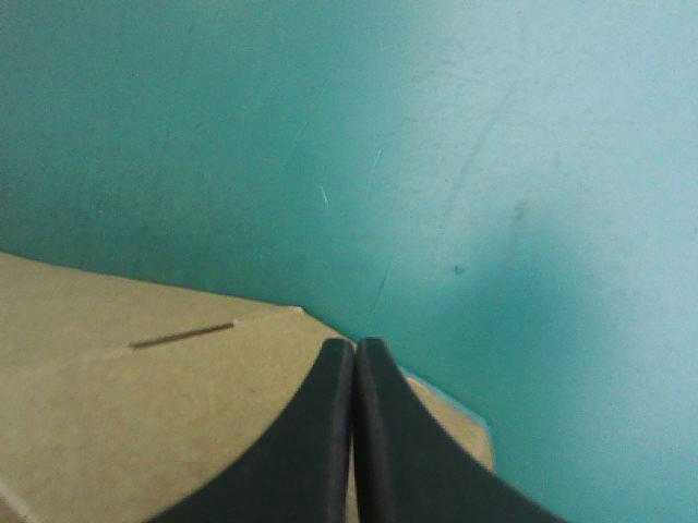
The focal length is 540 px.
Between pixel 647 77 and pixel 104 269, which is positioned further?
pixel 104 269

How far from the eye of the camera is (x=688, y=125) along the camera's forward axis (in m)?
0.218

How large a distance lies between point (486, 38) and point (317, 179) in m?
0.102

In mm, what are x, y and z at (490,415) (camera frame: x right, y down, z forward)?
(65, 82, 246)

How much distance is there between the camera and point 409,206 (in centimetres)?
25.7

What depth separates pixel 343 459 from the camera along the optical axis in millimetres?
77

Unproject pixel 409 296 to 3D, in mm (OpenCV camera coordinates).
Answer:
(29, 29, 257)

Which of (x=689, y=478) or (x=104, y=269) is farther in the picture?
(x=104, y=269)

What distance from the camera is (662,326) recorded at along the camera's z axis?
0.223m

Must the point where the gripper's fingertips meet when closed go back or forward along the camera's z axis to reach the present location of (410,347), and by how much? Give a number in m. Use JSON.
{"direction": "forward", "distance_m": 0.135}

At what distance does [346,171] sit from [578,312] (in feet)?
0.406

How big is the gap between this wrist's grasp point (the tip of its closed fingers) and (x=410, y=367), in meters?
0.141

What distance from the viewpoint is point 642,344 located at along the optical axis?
225mm

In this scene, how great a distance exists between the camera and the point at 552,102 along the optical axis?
0.771 feet

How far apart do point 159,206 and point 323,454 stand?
25.6 cm

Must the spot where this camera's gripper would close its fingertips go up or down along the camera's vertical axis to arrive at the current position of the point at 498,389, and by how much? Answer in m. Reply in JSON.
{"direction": "down", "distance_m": 0.037}

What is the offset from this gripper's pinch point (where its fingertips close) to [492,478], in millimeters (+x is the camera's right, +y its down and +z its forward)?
(17, -1, -52)

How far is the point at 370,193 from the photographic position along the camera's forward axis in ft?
0.863

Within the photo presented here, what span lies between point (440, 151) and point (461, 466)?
0.194 meters

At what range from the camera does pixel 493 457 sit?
0.806 ft

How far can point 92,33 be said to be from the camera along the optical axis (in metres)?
0.314

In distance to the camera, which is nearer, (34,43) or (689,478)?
(689,478)

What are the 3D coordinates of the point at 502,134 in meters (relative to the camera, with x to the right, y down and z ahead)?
(0.069, -0.046, 0.242)

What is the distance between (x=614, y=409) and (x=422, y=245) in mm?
106

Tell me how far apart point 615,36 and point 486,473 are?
21.4cm
